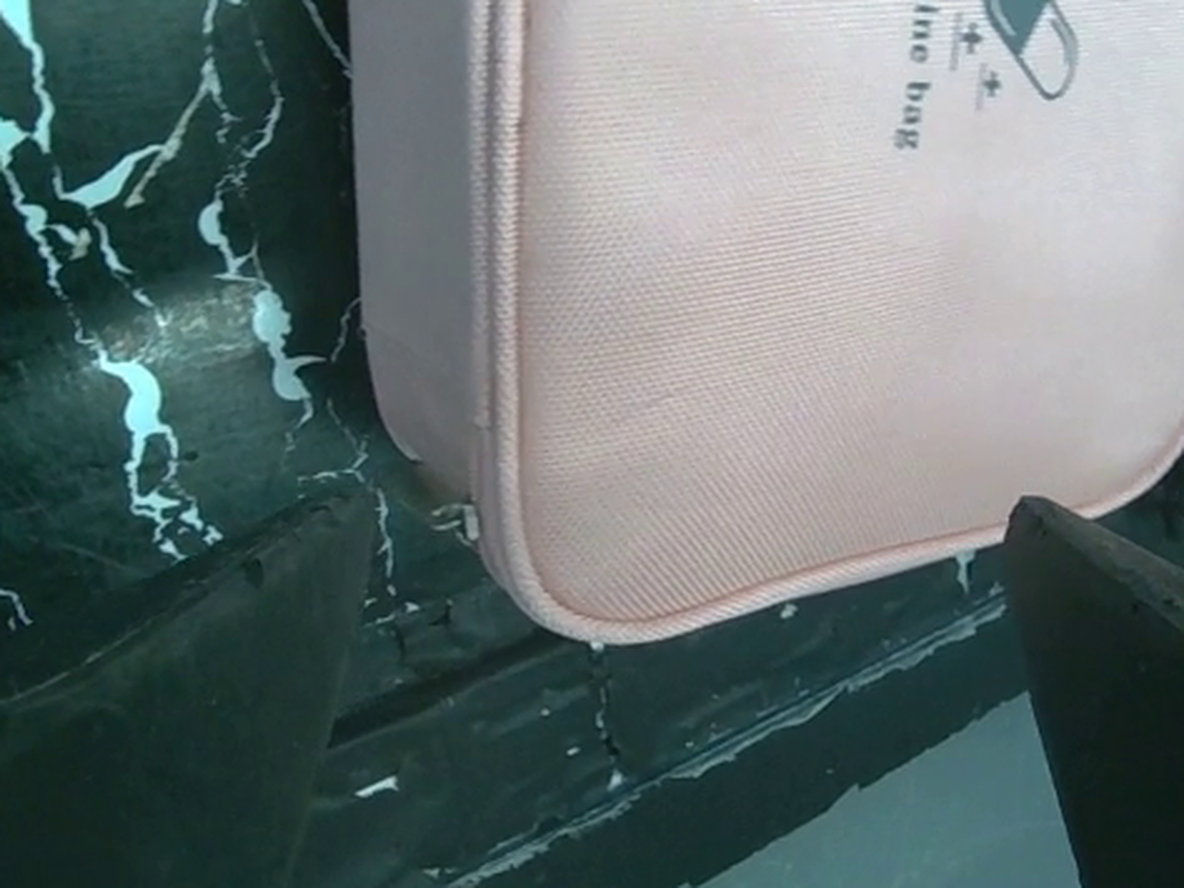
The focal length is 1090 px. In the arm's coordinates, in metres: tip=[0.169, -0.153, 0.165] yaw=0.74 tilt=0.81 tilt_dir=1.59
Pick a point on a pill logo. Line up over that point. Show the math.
Pill logo: at (1032, 26)
Where the gripper would land: (515, 416)
Gap right in the picture ~ 0.119 m
Gap up in the picture ~ 0.067 m
Picture right, in the arm's axes = (cos(yaw), sin(yaw)) = (cos(0.74), sin(0.74)) = (0.738, 0.674)
Picture up, in the arm's axes = (-sin(yaw), cos(yaw)) = (-0.674, 0.738)
Move = gap right * picture right + gap up * picture up = 0.119 * (0.738, 0.674) + 0.067 * (-0.674, 0.738) = (0.043, 0.130) m
New position = tip + move = (0.169, -0.153) + (0.043, 0.130) = (0.212, -0.023) m
Distance to move = sqrt(0.043**2 + 0.130**2) = 0.137 m
Already lined up (within 0.02 m)? 0.137 >= 0.02, so no
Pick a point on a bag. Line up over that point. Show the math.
Bag: at (809, 41)
Where the gripper would land: (515, 416)
Gap right in the picture ~ 0.058 m
Gap up in the picture ~ 0.064 m
Picture right, in the arm's axes = (cos(yaw), sin(yaw)) = (cos(0.74), sin(0.74)) = (0.738, 0.674)
Picture up, in the arm's axes = (-sin(yaw), cos(yaw)) = (-0.674, 0.738)
Move = gap right * picture right + gap up * picture up = 0.058 * (0.738, 0.674) + 0.064 * (-0.674, 0.738) = (0.000, 0.086) m
New position = tip + move = (0.169, -0.153) + (0.000, 0.086) = (0.169, -0.067) m
Distance to move = sqrt(0.000**2 + 0.086**2) = 0.086 m
Already lined up (within 0.02 m)? 0.086 >= 0.02, so no
